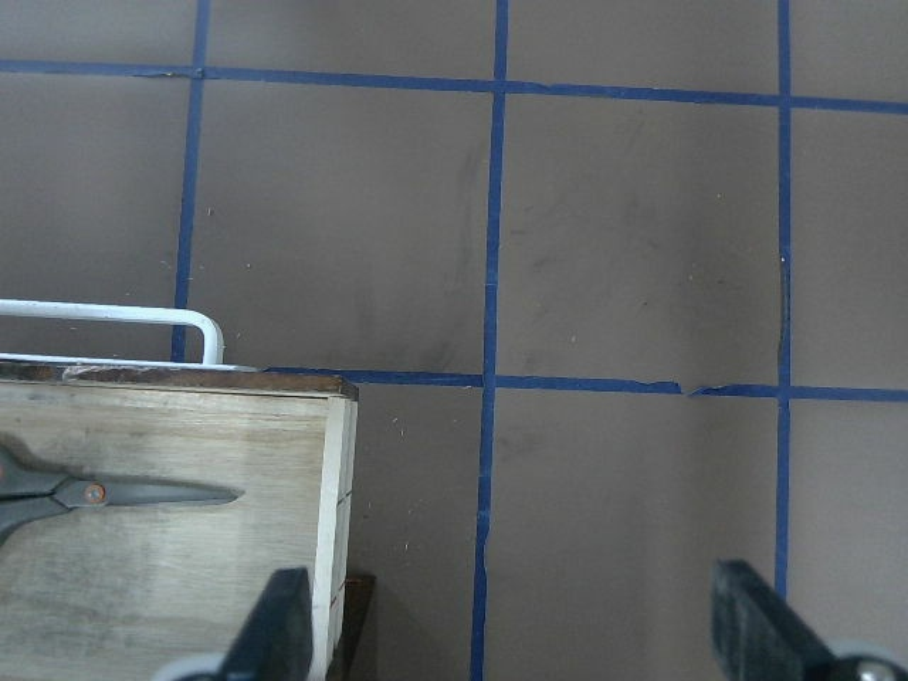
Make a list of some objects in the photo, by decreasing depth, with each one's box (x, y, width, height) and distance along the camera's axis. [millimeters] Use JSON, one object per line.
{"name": "wooden drawer box", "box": [0, 363, 356, 318], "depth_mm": 380}
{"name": "black scissors", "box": [0, 445, 237, 98], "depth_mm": 376}

